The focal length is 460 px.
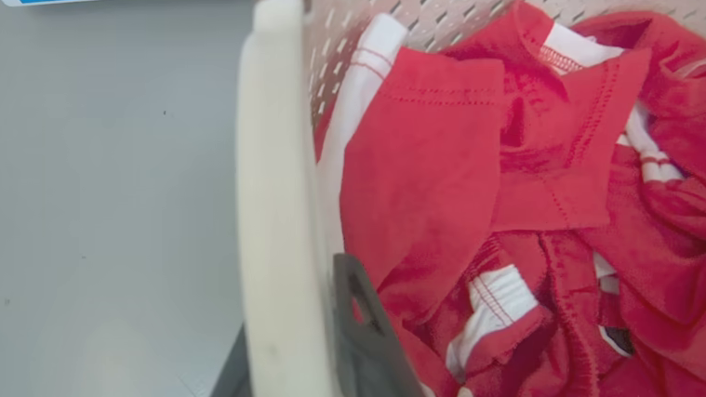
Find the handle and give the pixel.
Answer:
(273,188)

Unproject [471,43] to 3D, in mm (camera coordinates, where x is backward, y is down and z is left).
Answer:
(-181, -58, -45)

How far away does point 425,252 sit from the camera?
171 mm

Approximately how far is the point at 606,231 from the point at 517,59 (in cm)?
7.7

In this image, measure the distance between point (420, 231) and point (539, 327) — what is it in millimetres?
65

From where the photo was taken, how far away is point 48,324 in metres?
0.175

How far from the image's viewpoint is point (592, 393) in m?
0.169

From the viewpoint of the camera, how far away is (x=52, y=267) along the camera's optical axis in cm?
18.1

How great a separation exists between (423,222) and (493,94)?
5.4 cm

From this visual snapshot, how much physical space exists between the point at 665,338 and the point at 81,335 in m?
0.232

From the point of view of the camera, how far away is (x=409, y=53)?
165mm

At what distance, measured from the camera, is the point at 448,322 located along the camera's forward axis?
183mm

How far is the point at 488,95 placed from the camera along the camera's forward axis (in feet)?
0.570

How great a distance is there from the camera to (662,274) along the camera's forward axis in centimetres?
18.1

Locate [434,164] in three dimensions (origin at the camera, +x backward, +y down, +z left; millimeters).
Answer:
(-171, -12, -30)
